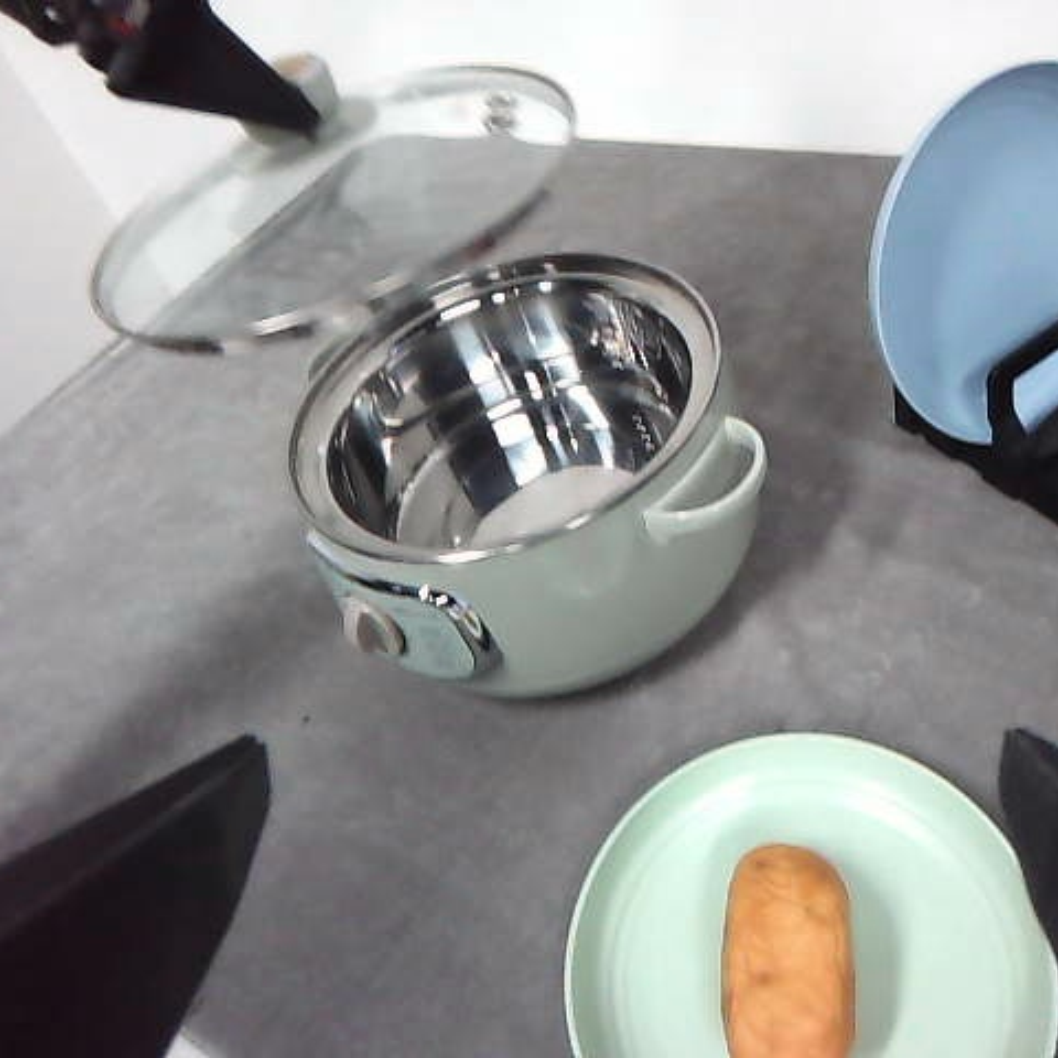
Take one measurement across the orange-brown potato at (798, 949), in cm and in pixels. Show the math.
Real size: about 4.9 cm
Endpoints: (724, 949), (851, 949)
Size in pixels = 851 - 724 = 127 px
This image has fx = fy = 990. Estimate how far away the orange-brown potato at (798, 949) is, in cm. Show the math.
Distance = focal length * real size / size in pixels = 990 * 4.9 / 127 = 38.2 cm
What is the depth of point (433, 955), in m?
0.47
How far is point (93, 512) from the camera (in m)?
0.77
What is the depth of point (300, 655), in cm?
61.9
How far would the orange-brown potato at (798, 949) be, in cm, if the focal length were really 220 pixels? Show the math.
Distance = focal length * real size / size in pixels = 220 * 4.9 / 127 = 8.5 cm
